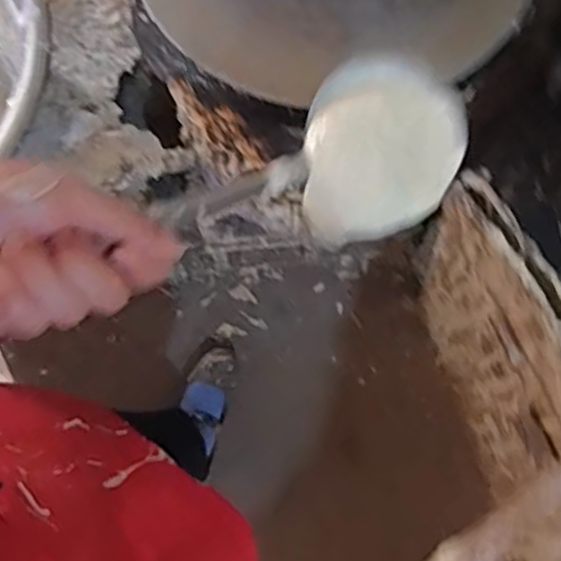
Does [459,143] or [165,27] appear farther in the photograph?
[165,27]

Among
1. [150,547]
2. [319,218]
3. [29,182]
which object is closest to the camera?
[29,182]

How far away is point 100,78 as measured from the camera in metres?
0.891

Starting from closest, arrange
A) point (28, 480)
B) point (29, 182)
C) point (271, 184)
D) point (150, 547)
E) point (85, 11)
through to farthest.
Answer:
point (29, 182) < point (271, 184) < point (28, 480) < point (150, 547) < point (85, 11)

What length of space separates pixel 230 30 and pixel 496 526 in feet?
1.493

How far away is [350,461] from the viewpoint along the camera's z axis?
1.363 meters

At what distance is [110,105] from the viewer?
0.883 meters

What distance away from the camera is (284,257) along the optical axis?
56.89 inches

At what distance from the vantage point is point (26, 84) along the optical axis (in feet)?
2.335

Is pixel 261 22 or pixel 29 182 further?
pixel 261 22

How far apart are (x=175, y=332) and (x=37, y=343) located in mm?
268

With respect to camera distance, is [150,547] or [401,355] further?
[401,355]

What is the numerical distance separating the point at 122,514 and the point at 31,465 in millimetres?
107

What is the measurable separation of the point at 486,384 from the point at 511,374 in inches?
8.54

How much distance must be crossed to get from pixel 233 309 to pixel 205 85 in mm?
859

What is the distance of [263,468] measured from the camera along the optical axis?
138.5 cm

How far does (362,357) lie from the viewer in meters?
1.437

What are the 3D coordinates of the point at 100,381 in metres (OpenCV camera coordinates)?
(-0.351, 0.193, 1.439)

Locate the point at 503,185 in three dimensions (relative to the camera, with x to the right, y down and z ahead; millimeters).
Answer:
(284, -123, 897)

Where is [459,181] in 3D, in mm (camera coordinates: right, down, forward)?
(177, -99, 697)

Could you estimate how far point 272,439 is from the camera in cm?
140.7

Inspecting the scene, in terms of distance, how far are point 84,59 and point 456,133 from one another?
62.3 centimetres

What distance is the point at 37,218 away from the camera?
308 millimetres
